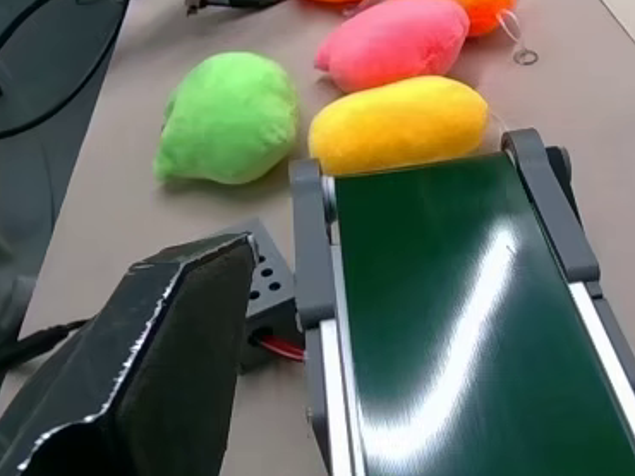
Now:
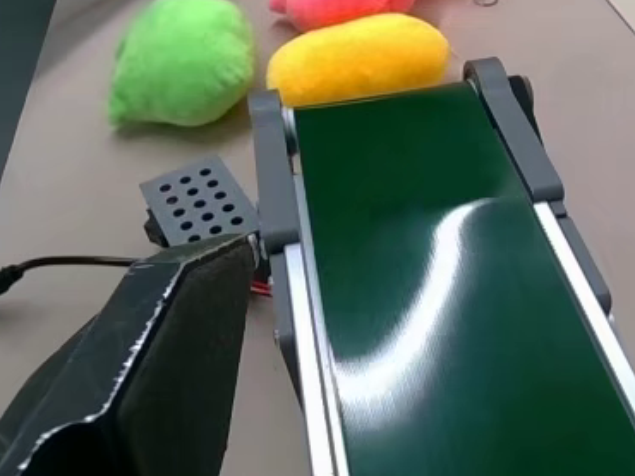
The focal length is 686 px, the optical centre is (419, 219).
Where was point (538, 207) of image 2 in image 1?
[572, 285]
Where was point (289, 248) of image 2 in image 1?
[324, 323]
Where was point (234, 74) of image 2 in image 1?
[277, 135]
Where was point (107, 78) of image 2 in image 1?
[156, 134]
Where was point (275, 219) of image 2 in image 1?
[313, 294]
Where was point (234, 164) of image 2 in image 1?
[273, 226]
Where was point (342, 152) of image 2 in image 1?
[379, 222]
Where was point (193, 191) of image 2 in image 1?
hidden
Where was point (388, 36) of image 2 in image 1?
[428, 101]
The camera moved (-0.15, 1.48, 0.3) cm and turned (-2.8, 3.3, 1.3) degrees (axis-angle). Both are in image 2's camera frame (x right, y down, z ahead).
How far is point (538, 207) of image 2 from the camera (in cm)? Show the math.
Same point in image 1: (572, 285)
Lens distortion: small
Corrected for the turn = (572, 285) rotated by (2.8, -3.3, -1.3) degrees = (532, 248)
Shift in y = 248 - 207 = 41 px
Pixels from centre = 248 - 219 = 29 px
Depth = (focal length × move down - pixels from centre × move ahead) / shift = (686 × 1.48 - 29 × 0.3) / 41 = (1015.28 - 8.7) / 41 = 1006.58 / 41 = 24.6 cm
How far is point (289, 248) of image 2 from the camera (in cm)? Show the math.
Same point in image 1: (324, 323)
Lens distortion: small
Corrected for the turn = (324, 323) rotated by (2.8, -3.3, -1.3) degrees = (286, 292)
Shift in y = 292 - 248 = 44 px
Pixels from centre = 292 - 219 = 73 px
Depth = (focal length × move down - pixels from centre × move ahead) / shift = (686 × 1.48 - 73 × 0.3) / 44 = (1015.28 - 21.9) / 44 = 993.38 / 44 = 22.6 cm
